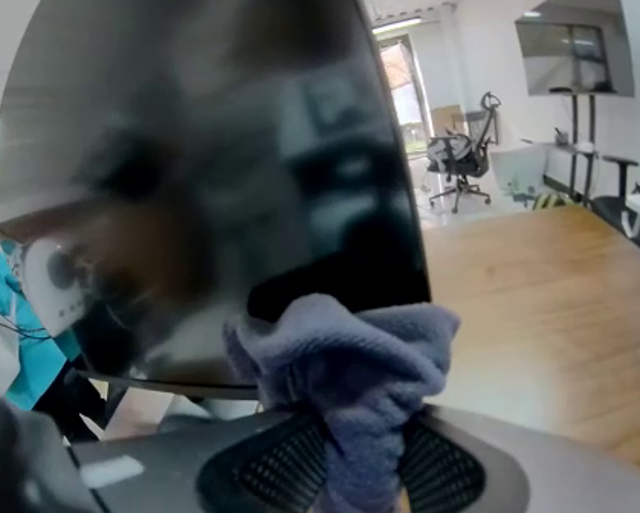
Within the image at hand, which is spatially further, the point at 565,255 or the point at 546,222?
the point at 546,222

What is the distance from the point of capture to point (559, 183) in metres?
1.600

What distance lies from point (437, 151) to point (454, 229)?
6.078ft

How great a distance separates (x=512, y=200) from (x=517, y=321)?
7.626ft

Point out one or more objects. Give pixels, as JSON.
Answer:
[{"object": "cloth", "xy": [358, 356]}, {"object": "monitor", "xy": [217, 124]}]

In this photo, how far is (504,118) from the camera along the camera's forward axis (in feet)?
7.890

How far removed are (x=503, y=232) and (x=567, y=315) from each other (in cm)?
21.6

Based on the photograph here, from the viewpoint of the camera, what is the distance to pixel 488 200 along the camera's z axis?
1.895 meters

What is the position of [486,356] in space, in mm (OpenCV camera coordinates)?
(174, 103, 188)

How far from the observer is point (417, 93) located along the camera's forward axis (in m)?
3.989

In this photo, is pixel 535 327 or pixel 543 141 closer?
pixel 535 327

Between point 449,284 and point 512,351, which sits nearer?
point 512,351

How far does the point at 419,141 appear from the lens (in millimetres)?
4483

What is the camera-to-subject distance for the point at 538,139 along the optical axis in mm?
1794

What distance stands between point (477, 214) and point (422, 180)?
4.858ft

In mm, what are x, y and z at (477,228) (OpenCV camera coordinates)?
(304, -65, 390)

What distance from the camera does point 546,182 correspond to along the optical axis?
1.782 m

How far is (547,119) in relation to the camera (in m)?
1.544
